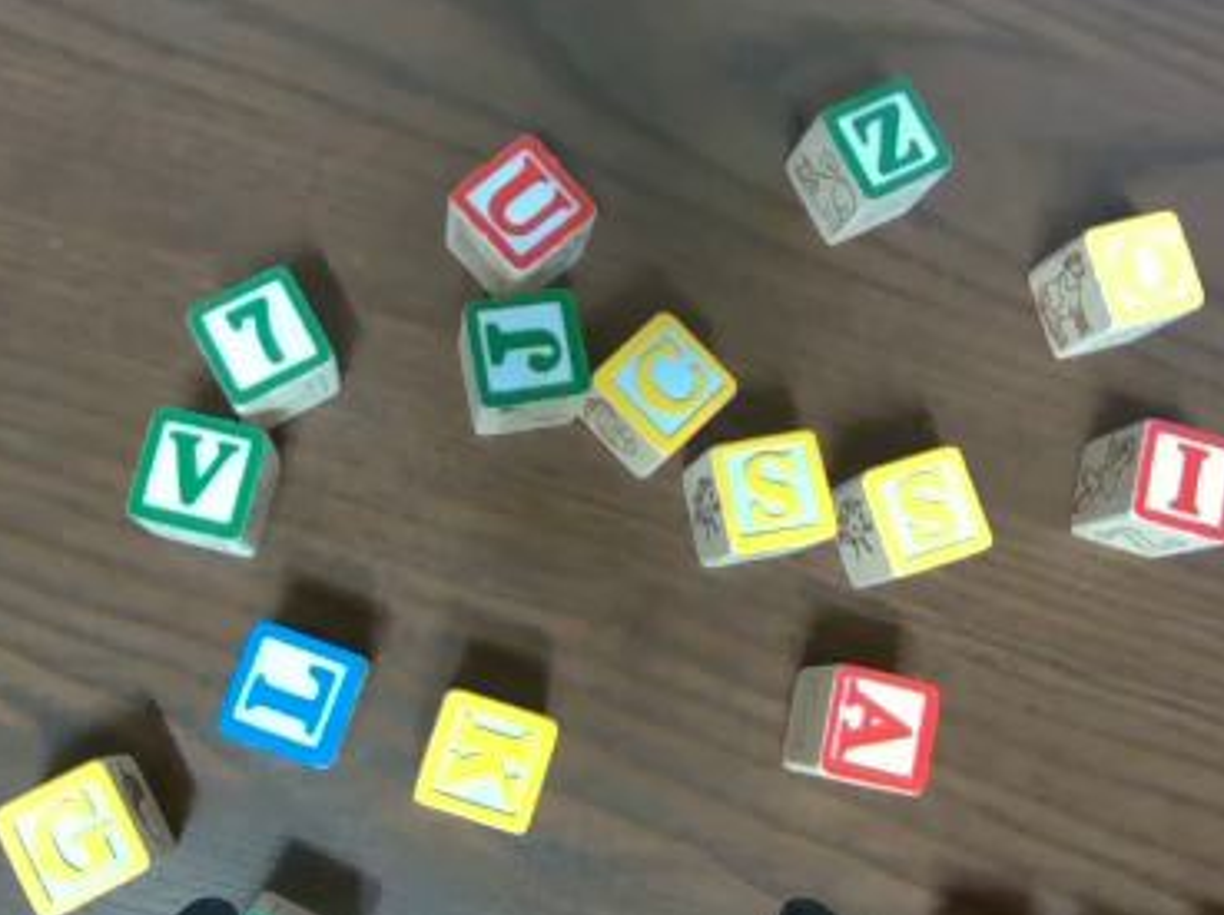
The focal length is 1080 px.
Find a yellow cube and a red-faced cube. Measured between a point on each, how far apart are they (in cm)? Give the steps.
Yellow cube: pixel (492, 744), depth ≈ 27.4 cm
Red-faced cube: pixel (522, 217), depth ≈ 29.1 cm
Difference in the image plane ≈ 14.0 cm
Depth difference = 29.1 - 27.4 = 1.7 cm
Total distance = √(difference in the image plane² + depth difference²) = √(14.0² + 1.7²) = 14.1 cm
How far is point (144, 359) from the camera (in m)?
0.309
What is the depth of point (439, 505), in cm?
31.1
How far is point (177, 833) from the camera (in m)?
0.294
